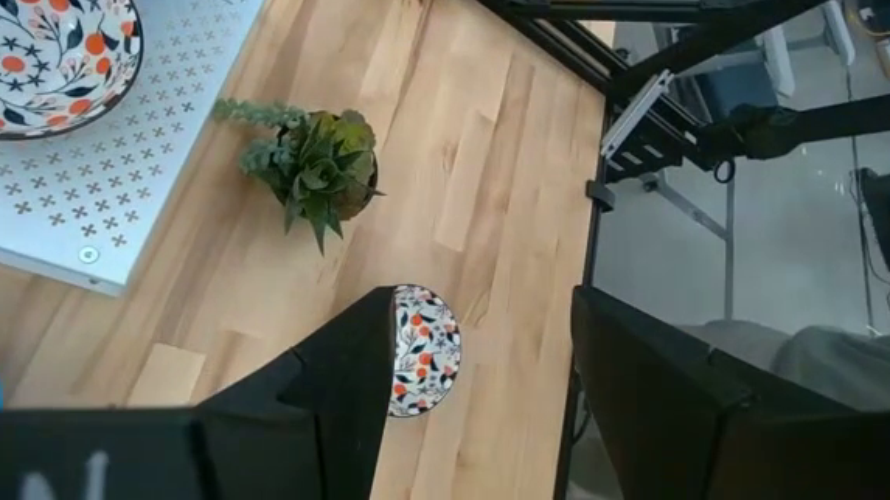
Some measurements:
* **the potted plant sideways distance from gripper (centimetres; use signs: + is right):** -11.9
* **tool-frame up/down offset to the bowl seen at (39, 13) (centimetres; positive means up):** 7.2
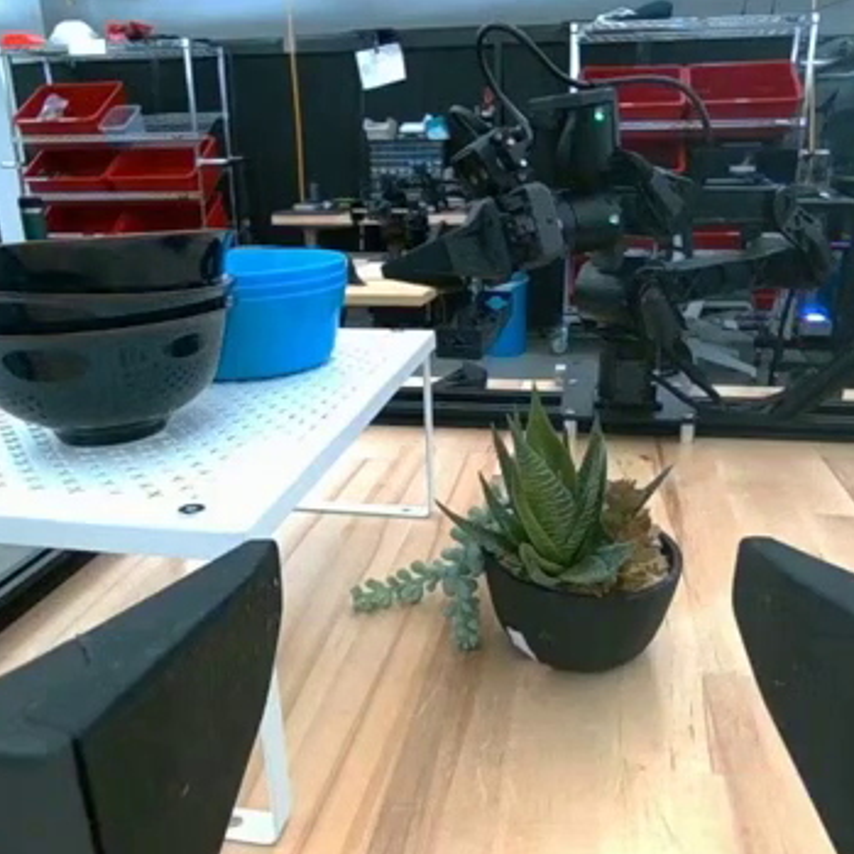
* **the small potted green plant sideways distance from gripper (centimetres; use signs: + is right):** 4.9
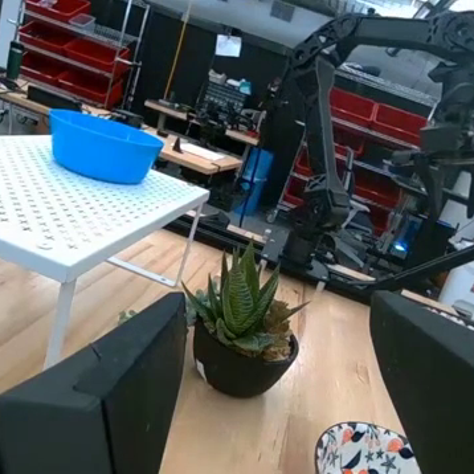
* **the blue bowl seen at (102, 148) sideways distance from gripper (centimetres; count right as positive):** -14.7
